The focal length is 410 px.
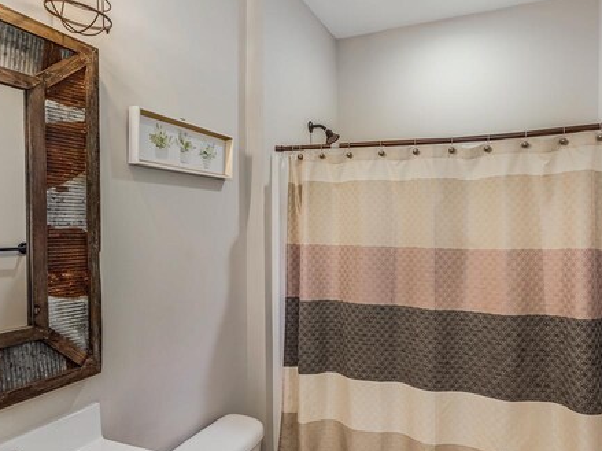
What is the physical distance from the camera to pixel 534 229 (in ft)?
4.99

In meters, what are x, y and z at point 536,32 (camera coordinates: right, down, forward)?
(1.32, -1.07, 2.35)

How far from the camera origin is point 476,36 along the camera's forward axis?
2.47m

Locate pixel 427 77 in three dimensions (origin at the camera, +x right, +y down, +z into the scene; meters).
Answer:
(0.77, -0.90, 2.57)

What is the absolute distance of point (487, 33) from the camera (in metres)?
2.44

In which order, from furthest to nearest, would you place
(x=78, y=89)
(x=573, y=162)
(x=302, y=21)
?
(x=302, y=21)
(x=573, y=162)
(x=78, y=89)

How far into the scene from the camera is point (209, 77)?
65.2 inches

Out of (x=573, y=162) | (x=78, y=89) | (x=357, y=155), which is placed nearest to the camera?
(x=78, y=89)

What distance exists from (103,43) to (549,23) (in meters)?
2.30

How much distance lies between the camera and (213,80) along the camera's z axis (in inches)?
66.1

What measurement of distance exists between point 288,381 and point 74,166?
4.10ft

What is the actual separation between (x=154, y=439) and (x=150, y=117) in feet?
3.43

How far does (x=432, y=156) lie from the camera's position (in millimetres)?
1669

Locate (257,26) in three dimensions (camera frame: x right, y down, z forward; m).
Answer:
(-0.19, -0.88, 1.90)

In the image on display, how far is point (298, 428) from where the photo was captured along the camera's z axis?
5.90 ft

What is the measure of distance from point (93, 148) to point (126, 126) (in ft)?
0.56

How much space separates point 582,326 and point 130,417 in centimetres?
154

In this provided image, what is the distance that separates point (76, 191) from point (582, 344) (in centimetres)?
168

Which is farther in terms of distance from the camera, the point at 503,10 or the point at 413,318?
the point at 503,10

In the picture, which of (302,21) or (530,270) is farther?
(302,21)

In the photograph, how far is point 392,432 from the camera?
166 centimetres

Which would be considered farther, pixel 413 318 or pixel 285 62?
pixel 285 62

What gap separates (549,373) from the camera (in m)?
1.47
